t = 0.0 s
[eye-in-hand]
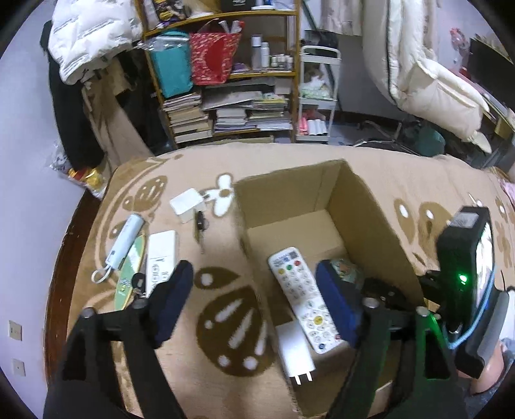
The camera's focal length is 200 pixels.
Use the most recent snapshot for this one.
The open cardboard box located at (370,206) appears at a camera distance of 19.8 cm.
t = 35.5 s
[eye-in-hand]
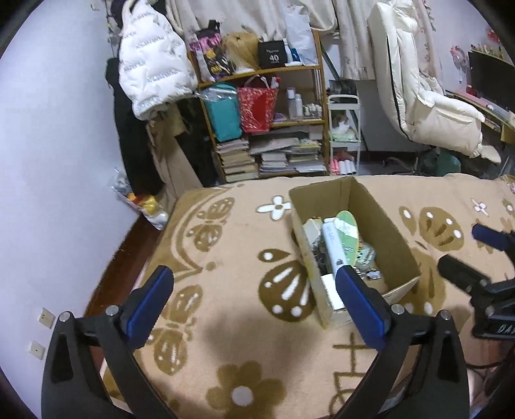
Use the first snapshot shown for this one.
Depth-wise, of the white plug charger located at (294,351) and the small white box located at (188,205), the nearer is the white plug charger.
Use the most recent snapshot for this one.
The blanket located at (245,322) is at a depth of 30.3 cm.
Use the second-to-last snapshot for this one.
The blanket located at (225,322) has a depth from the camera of 22.9 cm.
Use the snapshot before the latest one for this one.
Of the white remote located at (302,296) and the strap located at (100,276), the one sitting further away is the strap.
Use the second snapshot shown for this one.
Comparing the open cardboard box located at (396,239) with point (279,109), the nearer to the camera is the open cardboard box located at (396,239).
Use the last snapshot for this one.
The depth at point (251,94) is 88.9 cm.
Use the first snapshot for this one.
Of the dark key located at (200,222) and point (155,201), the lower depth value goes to the dark key located at (200,222).
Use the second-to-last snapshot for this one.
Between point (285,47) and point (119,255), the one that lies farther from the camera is point (285,47).
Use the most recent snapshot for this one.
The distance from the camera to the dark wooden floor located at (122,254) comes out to 105.1 cm.
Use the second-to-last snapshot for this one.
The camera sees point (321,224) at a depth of 30.0 cm.
